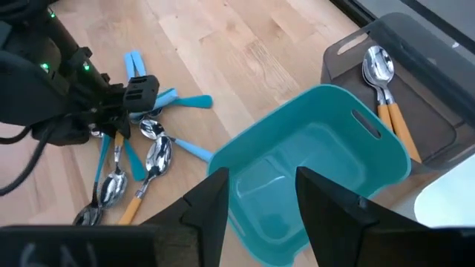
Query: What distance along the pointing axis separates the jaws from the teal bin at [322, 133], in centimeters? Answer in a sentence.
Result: The teal bin at [322, 133] lies ahead of the gripper tips, along the gripper axis, by 24.0 cm.
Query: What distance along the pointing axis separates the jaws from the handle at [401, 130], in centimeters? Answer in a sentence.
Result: The handle at [401, 130] lies ahead of the gripper tips, along the gripper axis, by 21.6 cm.
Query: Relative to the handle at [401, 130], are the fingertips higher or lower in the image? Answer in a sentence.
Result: The fingertips are lower in the image.
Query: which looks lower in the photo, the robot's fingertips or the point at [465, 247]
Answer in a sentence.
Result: In the photo, the point at [465, 247] appears lower than the robot's fingertips.
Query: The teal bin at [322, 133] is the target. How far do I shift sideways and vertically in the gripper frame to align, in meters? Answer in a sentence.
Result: The in-plane displacement from the gripper axis to the teal bin at [322, 133] amounts to 0.114 m to the right and 0.068 m down.
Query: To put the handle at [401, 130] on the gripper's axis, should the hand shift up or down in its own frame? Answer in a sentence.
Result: In the tool frame, pointing straight at the handle at [401, 130] requires the gripper to move down.
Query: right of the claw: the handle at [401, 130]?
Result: Yep.
